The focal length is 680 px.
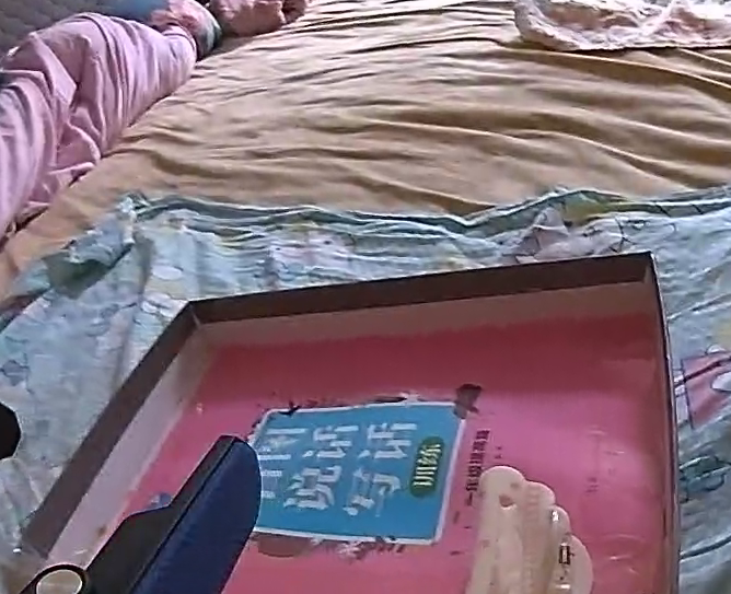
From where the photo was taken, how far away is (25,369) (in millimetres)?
537

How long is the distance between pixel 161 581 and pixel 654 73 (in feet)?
2.11

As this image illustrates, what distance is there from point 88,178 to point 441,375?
31.84 inches

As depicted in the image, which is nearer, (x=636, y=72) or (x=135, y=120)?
(x=636, y=72)

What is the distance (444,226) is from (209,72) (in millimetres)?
975

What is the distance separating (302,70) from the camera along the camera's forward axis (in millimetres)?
1037

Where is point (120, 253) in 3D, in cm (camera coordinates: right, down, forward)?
(-25.5, -4.2, 66.3)

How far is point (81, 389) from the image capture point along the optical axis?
1.554 ft

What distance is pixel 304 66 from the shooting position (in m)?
1.06

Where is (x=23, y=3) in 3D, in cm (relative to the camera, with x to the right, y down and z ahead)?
(-96.0, -75.0, 151.6)

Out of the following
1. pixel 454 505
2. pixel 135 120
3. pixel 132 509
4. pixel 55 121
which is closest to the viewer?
pixel 454 505

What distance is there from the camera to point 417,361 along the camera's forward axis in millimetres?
371

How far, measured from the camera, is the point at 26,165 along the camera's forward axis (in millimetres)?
870

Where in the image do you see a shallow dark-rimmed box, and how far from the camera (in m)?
[430, 290], 0.378 m

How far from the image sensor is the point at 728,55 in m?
0.58

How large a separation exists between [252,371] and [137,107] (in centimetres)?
88.6

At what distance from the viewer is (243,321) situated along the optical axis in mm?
436

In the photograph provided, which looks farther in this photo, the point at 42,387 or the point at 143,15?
the point at 143,15
